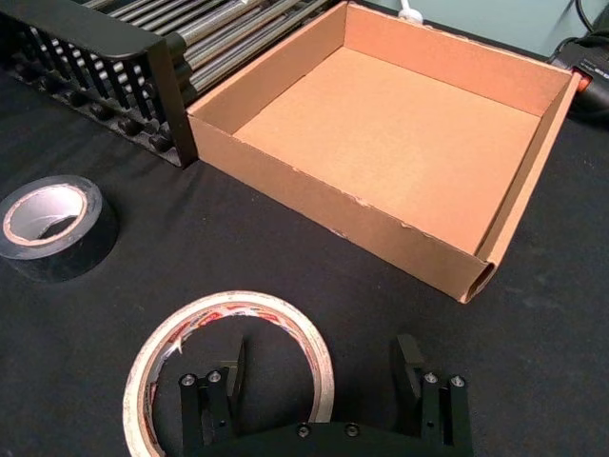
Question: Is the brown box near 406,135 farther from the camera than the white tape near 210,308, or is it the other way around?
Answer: The farther one is the brown box.

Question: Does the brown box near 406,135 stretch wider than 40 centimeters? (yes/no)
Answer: No

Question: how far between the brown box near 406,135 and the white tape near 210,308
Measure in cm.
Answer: 19.0 centimeters

